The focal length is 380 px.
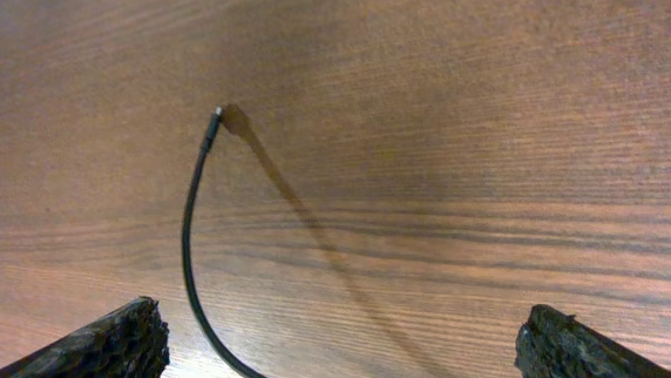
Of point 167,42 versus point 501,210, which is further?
point 167,42

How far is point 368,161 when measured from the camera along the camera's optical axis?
0.197 metres

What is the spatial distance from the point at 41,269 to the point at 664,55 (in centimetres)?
44.3

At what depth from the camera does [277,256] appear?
0.721 feet

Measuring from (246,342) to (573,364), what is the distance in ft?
0.621

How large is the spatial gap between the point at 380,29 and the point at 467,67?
5.2 centimetres

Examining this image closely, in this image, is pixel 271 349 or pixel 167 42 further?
pixel 167 42

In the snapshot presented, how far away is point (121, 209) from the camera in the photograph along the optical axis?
28.9 cm

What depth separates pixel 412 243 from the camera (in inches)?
7.22

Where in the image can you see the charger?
[187,241]

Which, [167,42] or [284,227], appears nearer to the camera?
[284,227]

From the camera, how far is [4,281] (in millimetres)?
362

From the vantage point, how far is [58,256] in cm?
32.4

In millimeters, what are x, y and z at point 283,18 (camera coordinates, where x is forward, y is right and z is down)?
(229, -31, -103)

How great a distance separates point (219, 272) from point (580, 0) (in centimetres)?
23.5

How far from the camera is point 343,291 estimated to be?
0.199 m

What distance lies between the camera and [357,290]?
0.195 m

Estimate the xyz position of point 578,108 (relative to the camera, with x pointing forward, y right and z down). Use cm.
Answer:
(15.3, 10.1, -3.3)
